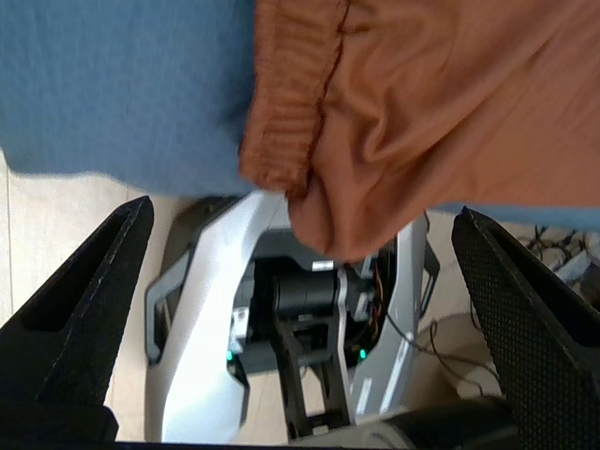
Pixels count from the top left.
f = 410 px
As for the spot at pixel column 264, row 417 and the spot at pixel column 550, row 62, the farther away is the spot at pixel column 264, row 417.
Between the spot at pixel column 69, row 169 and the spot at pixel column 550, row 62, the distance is 289 mm.
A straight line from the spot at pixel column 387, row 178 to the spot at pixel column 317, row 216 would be 47 mm long.
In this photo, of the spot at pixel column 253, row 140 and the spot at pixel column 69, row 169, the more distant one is the spot at pixel column 69, row 169.
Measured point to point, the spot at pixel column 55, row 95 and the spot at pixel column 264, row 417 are 1107 mm apart.
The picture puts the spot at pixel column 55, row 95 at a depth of 186 mm.
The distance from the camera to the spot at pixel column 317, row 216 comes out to 203 mm.
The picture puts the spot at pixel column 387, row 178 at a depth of 220 mm.
